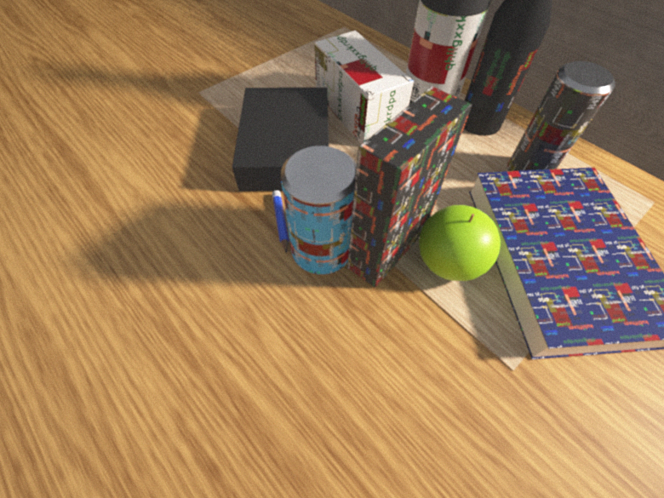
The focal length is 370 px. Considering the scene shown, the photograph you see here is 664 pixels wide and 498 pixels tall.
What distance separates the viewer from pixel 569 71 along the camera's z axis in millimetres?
366

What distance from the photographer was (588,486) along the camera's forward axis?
0.291m

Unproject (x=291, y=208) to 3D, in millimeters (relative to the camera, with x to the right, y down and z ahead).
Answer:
(-34, -35, 313)

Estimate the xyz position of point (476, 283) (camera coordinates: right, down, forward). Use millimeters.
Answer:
(150, 35, 387)

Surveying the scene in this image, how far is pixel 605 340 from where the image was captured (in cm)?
32.1

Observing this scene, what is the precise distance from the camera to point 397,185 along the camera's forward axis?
0.255 meters

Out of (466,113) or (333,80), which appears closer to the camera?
(466,113)

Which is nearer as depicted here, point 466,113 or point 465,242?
point 466,113

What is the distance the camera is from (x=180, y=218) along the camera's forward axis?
1.415ft

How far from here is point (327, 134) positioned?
44.9cm

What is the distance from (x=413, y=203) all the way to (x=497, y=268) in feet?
0.490

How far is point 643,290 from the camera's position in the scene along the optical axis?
13.71 inches

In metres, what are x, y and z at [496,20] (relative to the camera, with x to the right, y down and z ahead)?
(0.182, -0.253, 0.411)

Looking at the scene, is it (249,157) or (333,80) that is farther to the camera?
(333,80)

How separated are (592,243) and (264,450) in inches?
14.58

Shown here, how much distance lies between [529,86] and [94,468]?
997 millimetres

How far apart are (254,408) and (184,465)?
0.066 m

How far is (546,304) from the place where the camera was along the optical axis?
0.339m

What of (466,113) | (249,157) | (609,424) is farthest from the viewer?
(249,157)

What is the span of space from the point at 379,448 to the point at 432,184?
0.744 feet

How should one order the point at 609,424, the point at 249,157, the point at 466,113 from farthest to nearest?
the point at 249,157 > the point at 609,424 > the point at 466,113

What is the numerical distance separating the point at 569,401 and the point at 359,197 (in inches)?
10.08

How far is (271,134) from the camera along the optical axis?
44.8 cm
